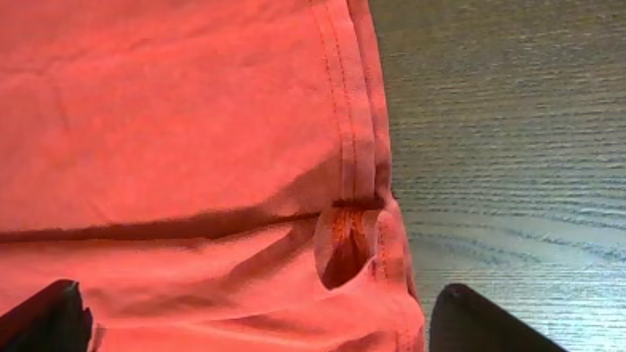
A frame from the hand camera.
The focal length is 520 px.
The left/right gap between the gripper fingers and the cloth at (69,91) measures 100 mm left.
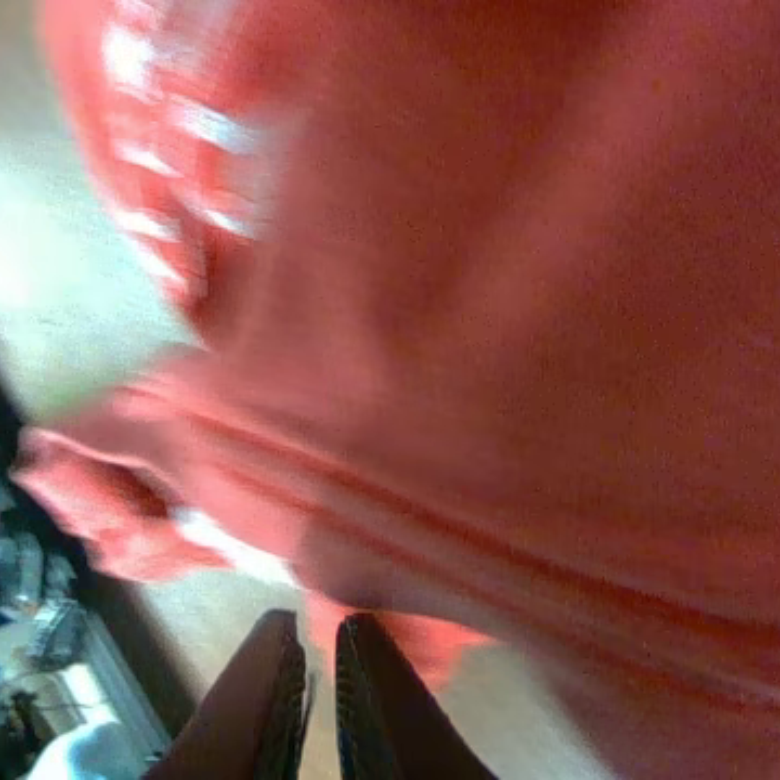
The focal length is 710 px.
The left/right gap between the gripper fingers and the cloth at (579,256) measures 46 mm right.
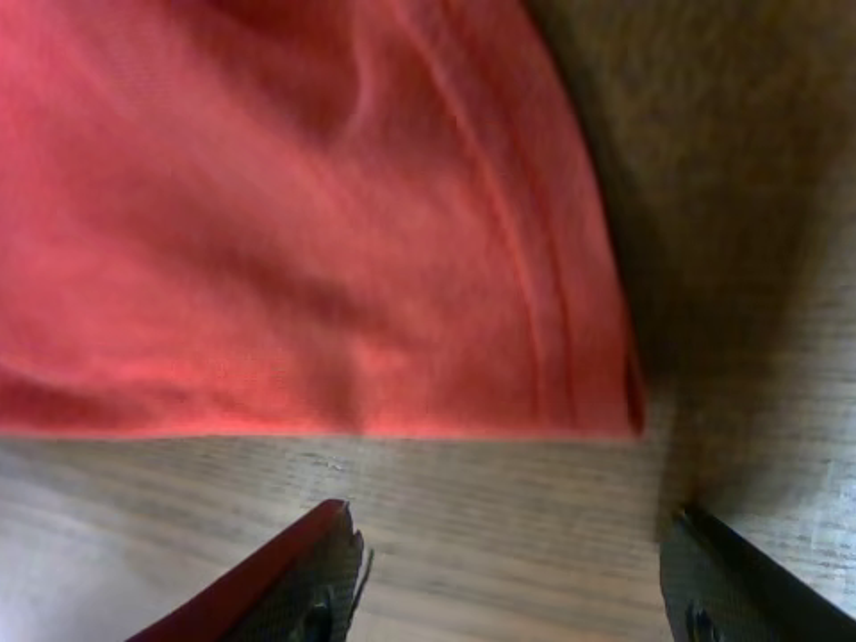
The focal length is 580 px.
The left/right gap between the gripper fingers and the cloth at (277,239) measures 41 mm left.
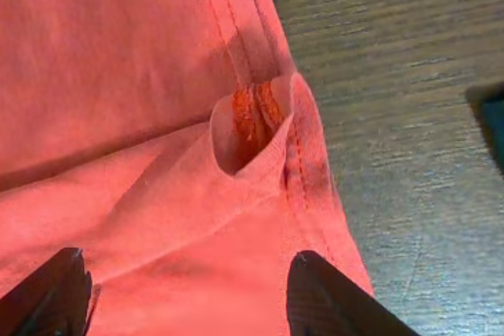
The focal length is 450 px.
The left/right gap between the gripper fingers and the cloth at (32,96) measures 63 mm left.
